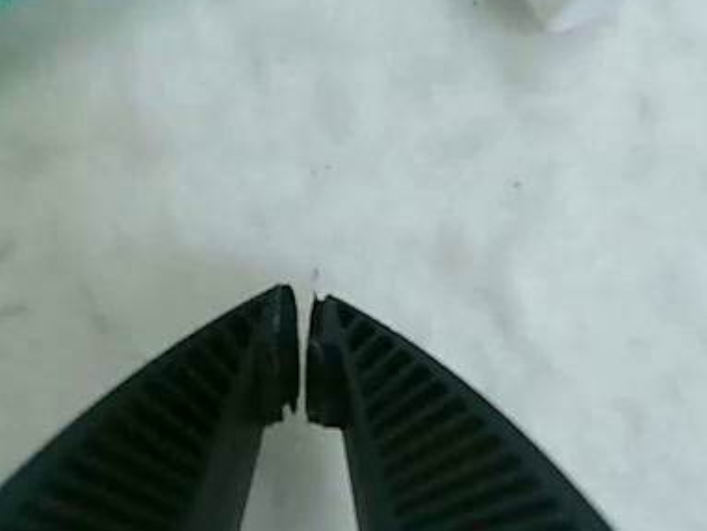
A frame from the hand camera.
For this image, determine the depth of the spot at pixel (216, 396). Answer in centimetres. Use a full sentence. From the viewpoint of this photo, the spot at pixel (216, 396) is 11.6 cm away.
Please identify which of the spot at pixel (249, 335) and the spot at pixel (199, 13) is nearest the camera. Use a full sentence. Of the spot at pixel (249, 335) and the spot at pixel (199, 13), the shallower in depth is the spot at pixel (249, 335).
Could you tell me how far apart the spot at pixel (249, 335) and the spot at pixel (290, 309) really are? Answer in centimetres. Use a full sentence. From the spot at pixel (249, 335) to the spot at pixel (290, 309) it is 1.1 cm.
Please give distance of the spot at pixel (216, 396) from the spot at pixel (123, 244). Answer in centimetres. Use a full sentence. From the spot at pixel (216, 396) to the spot at pixel (123, 244) it is 5.8 cm.
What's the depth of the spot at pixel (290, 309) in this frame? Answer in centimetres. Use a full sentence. From the viewpoint of this photo, the spot at pixel (290, 309) is 13.7 cm away.
